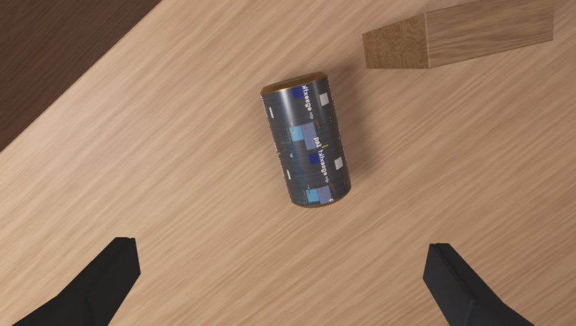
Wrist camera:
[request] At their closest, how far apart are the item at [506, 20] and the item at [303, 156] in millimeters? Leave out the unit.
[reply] 49
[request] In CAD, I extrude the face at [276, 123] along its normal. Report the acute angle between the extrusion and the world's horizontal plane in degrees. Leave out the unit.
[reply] 39
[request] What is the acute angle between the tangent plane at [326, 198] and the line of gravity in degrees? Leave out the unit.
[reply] 88
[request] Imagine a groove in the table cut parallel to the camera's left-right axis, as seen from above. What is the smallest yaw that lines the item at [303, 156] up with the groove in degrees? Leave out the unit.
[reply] 75
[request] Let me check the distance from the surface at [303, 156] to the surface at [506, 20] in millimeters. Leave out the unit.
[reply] 176
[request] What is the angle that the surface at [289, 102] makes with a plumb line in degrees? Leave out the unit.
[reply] 72
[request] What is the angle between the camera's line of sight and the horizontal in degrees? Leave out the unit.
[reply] 73
